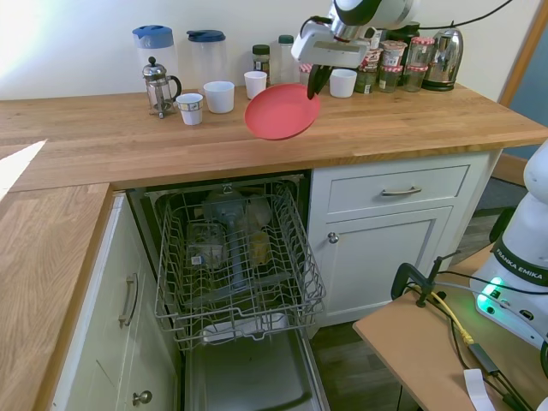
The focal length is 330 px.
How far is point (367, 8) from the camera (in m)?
0.544
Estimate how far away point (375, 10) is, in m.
0.544
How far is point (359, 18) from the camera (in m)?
0.560
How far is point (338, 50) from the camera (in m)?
0.754
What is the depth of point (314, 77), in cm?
79.5
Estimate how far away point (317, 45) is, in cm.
71.7
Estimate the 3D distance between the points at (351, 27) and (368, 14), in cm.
4.1
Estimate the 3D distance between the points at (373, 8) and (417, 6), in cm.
13.1
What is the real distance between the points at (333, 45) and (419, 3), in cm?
18.7
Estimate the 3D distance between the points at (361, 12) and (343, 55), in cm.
22.3
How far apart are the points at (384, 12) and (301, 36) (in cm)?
18.5
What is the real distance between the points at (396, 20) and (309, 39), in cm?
17.2
